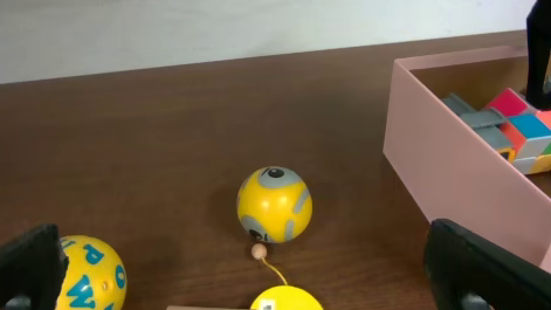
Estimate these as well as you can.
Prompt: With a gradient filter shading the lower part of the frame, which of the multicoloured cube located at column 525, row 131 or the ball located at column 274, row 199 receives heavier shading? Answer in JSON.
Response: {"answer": "the ball"}

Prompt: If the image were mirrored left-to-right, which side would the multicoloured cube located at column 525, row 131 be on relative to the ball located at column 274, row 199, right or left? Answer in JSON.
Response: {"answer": "left"}

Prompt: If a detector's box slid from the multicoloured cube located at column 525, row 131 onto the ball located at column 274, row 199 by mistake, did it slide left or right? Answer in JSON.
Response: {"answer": "left"}

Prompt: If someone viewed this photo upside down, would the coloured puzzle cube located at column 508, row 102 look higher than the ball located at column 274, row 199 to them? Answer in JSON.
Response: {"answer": "no"}

